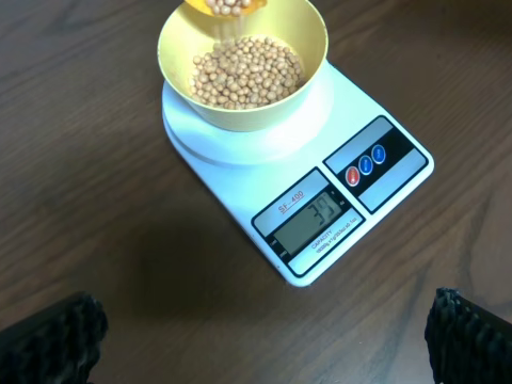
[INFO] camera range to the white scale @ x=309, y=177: 26.6 centimeters
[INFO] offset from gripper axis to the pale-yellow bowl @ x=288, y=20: 1.6 centimeters right, then 7.4 centimeters up
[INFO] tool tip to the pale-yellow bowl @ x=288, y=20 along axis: 23.1 centimeters
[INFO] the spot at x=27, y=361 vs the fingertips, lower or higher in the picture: Lower
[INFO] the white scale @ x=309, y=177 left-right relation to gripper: Right
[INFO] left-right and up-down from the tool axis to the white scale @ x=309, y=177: 3.2 centimeters right, then 3.4 centimeters down
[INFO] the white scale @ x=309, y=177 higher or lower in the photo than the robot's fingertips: Higher
